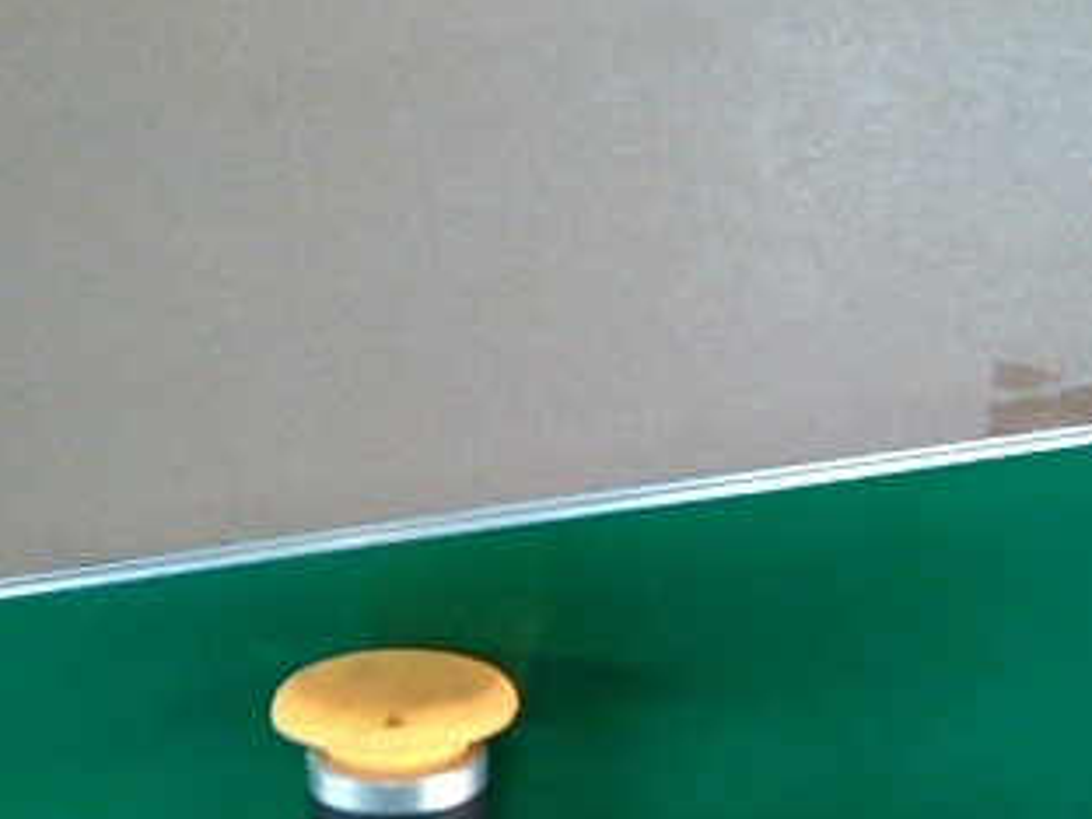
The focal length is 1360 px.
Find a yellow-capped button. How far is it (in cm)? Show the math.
Pixel: (400, 712)
Opposite edges: (271, 714), (516, 714)
Size in pixels = 516 - 271 = 245 px
Physical size: about 3.9 cm
Depth = focal length * physical size / size in pixels = 1360 * 3.9 / 245 = 21.6 cm
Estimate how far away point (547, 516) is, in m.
0.232
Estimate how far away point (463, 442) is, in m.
0.302
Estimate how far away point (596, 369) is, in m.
0.298
